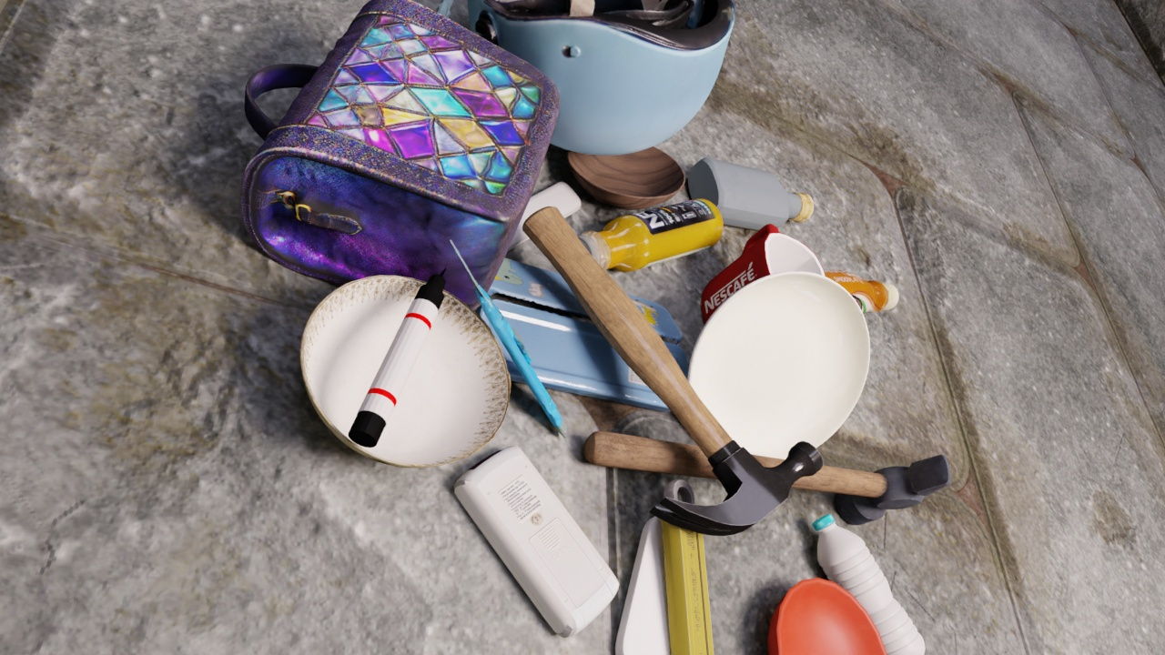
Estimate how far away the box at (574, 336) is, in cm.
71.6
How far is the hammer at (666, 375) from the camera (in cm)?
66.9
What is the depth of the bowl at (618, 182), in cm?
83.1
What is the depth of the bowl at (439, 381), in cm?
57.8
